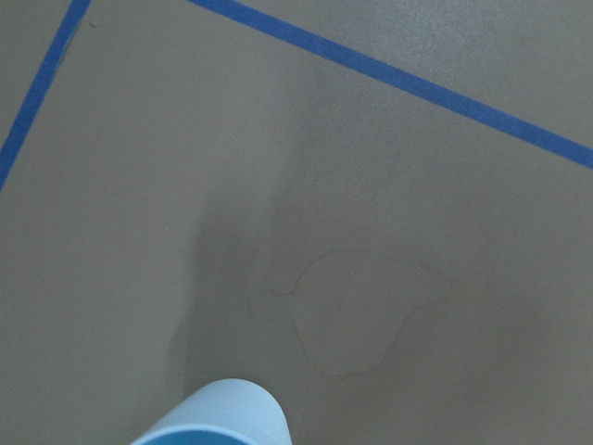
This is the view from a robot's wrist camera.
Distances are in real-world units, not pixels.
The vector from point (480, 39) to point (412, 48) has a length of 3.7 cm.
The depth of point (536, 35) is 23.4 cm.
The range from the camera to point (412, 48) is 23.4 cm.
In this image, the depth of point (455, 334) is roughly 22.8 cm.
